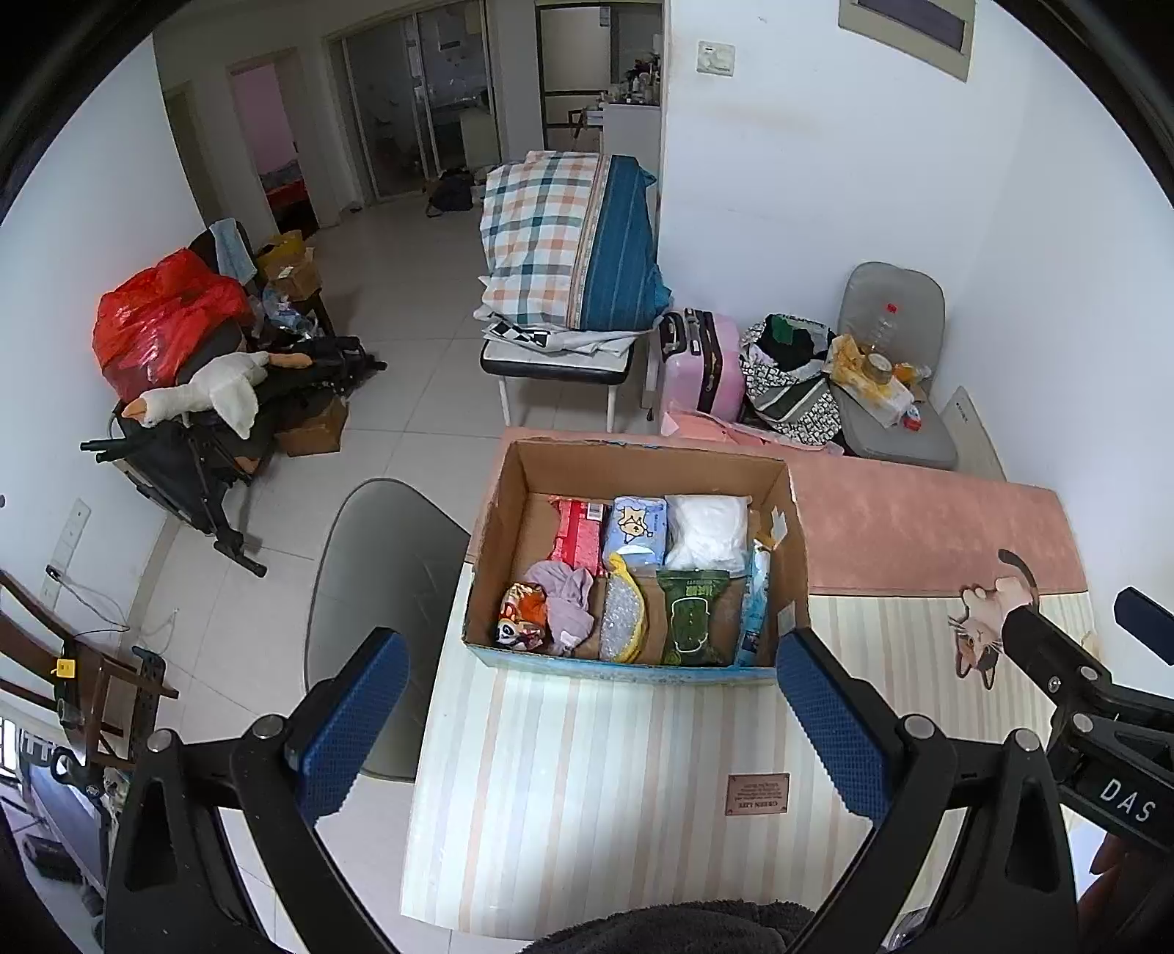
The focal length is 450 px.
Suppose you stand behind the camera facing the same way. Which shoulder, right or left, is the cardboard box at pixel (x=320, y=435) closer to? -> left
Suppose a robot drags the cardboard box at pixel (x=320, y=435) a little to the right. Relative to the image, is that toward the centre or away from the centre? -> toward the centre
